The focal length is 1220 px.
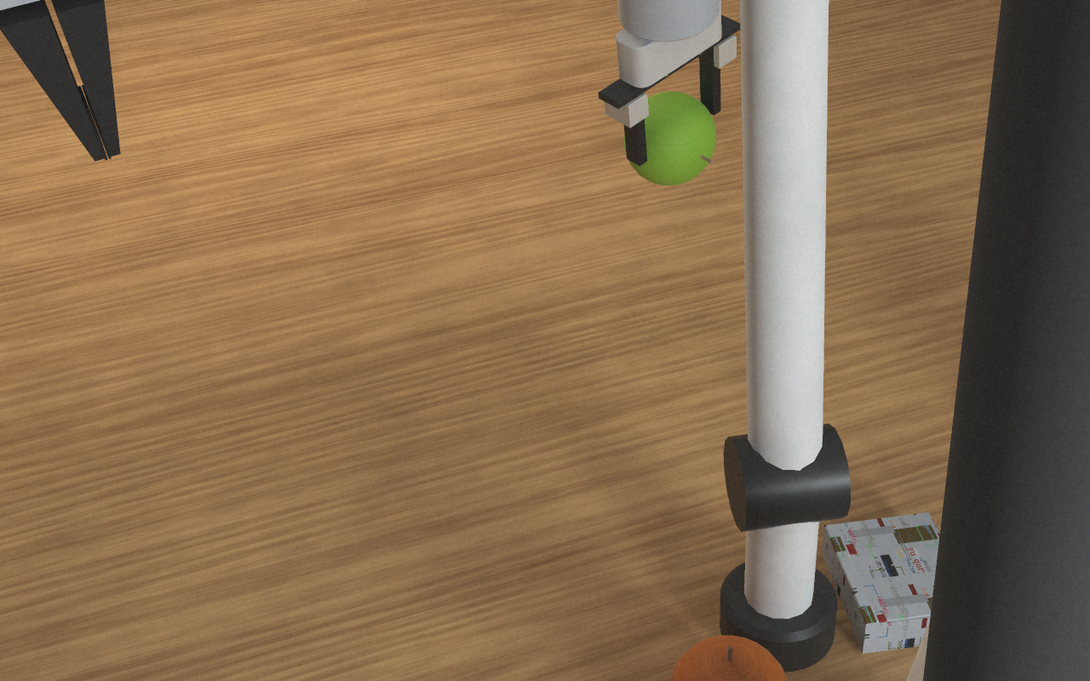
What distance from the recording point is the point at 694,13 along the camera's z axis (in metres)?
0.805

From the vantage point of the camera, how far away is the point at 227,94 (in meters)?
1.553

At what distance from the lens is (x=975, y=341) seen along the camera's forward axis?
1.195ft

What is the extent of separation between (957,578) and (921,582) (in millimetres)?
370

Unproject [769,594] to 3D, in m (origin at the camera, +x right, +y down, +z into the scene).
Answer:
(0.135, 0.153, 0.730)

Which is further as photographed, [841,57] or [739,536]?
[841,57]

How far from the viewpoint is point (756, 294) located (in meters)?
0.637

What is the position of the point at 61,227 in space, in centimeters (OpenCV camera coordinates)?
(-51.3, -12.0, 129.1)

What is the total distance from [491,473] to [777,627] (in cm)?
26.9

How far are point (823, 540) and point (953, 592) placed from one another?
40.7 cm

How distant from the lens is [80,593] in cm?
84.7

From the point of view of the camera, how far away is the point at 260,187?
1.334 metres

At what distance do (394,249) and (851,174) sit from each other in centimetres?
47.8

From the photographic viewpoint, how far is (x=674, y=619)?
2.592 feet

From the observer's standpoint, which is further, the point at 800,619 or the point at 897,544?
the point at 897,544

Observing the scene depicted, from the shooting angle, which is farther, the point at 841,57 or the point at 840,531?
the point at 841,57

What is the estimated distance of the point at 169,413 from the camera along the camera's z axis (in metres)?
1.010

